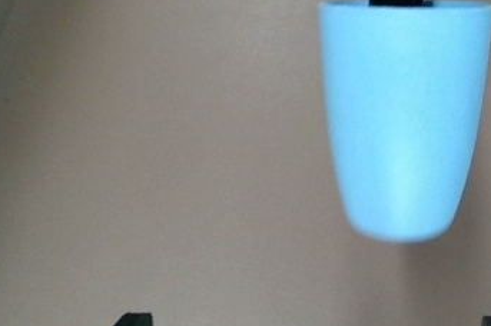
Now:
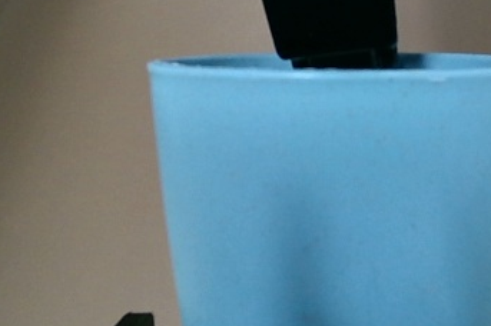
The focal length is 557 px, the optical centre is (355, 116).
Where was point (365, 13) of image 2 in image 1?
moved
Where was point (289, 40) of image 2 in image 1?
moved
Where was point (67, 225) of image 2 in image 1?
[81, 203]
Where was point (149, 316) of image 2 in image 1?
on the gripper
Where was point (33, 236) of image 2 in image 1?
[48, 212]
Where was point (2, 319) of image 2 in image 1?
[17, 289]
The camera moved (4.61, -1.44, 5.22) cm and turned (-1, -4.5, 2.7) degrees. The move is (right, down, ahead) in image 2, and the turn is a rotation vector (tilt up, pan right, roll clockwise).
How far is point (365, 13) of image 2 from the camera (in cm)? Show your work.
Same point in image 1: it moved, so can't triangulate
Depth ~ 16.1 cm
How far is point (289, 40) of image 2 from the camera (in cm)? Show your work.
Same point in image 1: it moved, so can't triangulate
Depth ~ 16.8 cm
